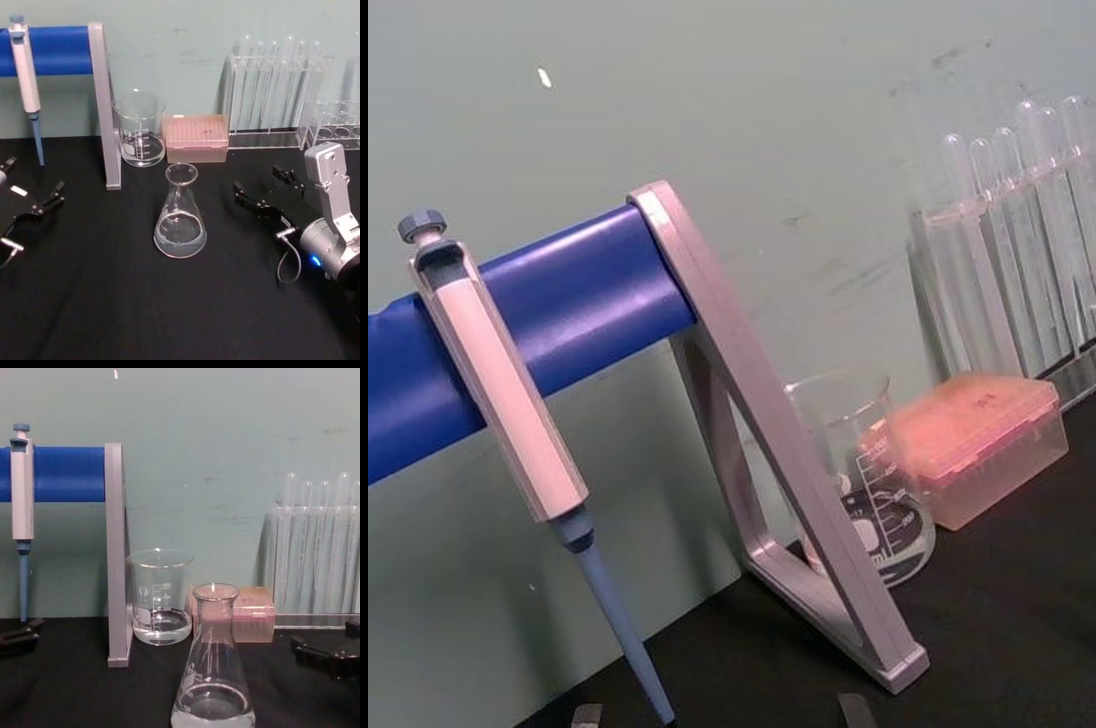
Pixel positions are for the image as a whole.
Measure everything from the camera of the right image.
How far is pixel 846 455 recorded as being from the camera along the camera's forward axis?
37.8 centimetres

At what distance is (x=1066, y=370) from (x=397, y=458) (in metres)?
0.527

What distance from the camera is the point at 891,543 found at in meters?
0.389

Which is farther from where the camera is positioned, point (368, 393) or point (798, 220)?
point (798, 220)

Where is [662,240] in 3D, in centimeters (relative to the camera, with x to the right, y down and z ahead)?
(-3.3, -5.9, 28.2)

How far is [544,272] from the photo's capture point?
26.7 cm

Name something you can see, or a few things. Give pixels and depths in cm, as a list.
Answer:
- flask (864, 493): 38.5 cm

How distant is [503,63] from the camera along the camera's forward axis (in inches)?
15.19

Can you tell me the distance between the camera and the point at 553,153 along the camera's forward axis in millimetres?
406

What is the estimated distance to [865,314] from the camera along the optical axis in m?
0.529

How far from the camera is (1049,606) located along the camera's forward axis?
0.339m

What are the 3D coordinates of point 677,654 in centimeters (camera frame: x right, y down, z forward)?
(-3.8, 20.5, 42.1)

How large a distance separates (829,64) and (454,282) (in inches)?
15.07

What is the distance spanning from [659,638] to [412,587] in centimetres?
18.0

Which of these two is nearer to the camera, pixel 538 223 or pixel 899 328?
pixel 538 223

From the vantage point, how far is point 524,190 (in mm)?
401

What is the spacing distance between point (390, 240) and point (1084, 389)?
0.546 metres

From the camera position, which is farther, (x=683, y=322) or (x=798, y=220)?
(x=798, y=220)
